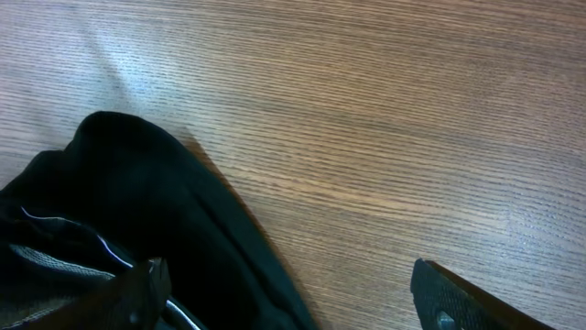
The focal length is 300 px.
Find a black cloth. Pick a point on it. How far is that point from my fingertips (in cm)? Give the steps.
Where the fingertips would meet: at (289, 273), depth ≈ 9.5 cm
Black cloth: at (124, 182), depth ≈ 19.1 cm
Forward = object depth - fingertip depth = 19.1 - 9.5 = 9.6 cm
Right of the fingertips ≈ -10.7 cm
Down from the fingertips ≈ -2.3 cm
Total distance = √(forward² + right² + down²) = √(9.6² + (-10.7)² + (-2.3)²) = 14.6 cm
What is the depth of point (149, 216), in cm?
19.0
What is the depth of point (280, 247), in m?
0.185
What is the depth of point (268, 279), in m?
0.183
